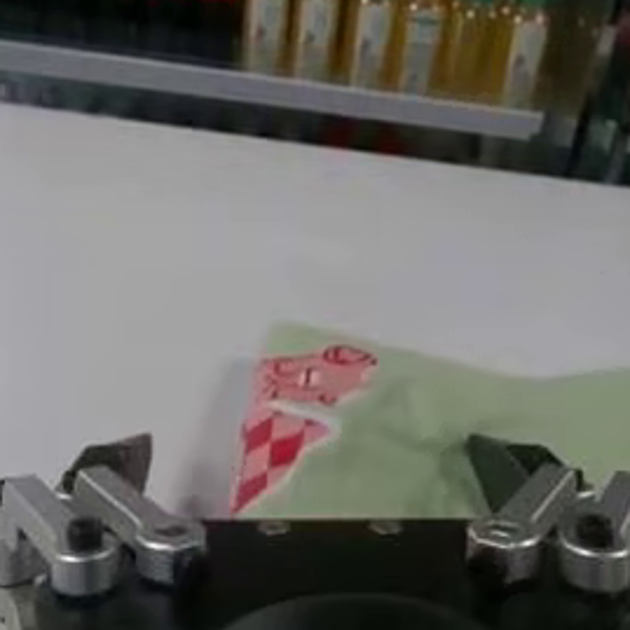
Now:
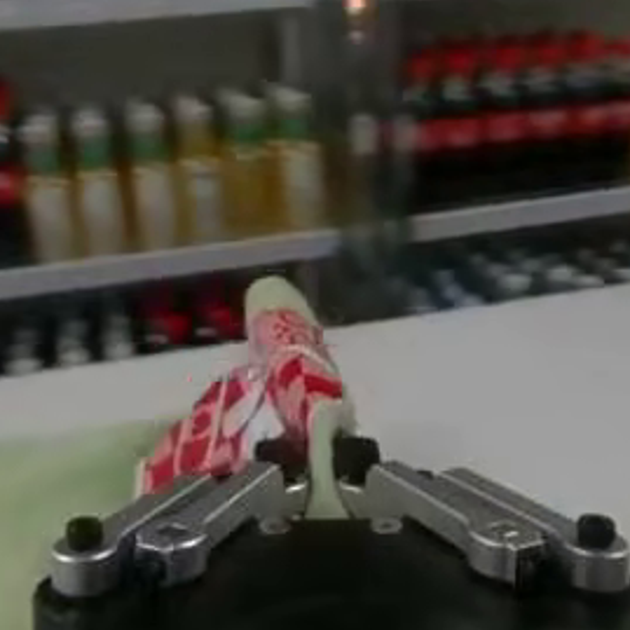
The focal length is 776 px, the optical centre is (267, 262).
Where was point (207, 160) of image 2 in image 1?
[432, 6]
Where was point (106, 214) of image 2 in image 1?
[319, 36]
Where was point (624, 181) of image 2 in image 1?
out of view
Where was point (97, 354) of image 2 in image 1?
hidden
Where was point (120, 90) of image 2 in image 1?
out of view
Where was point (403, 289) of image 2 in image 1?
hidden
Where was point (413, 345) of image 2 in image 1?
out of view
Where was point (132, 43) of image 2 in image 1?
out of view
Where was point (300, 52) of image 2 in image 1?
out of view
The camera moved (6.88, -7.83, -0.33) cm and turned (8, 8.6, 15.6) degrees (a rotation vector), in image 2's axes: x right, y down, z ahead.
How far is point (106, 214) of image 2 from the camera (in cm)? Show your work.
Match in image 1: (319, 36)
Lens distortion: small
With the camera's turn undone = (319, 36) rotated by (-8, -8.6, -15.6) degrees = (157, 158)
Parallax in y = 158 - 214 = -56 px
Pixels from centre = 158 - 262 = -104 px
Depth = (focal length × move down - pixels from centre × move ahead) / parallax = (776 × (-7.83) - (-104) × (-0.33)) / (-56) = (-6076.08 - 34.32) / (-56) = -6110.4 / (-56) = 109.1 cm
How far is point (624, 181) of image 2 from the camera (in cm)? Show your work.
Match in image 1: out of view, so can't triangulate
Estimated depth ≈ 126.0 cm
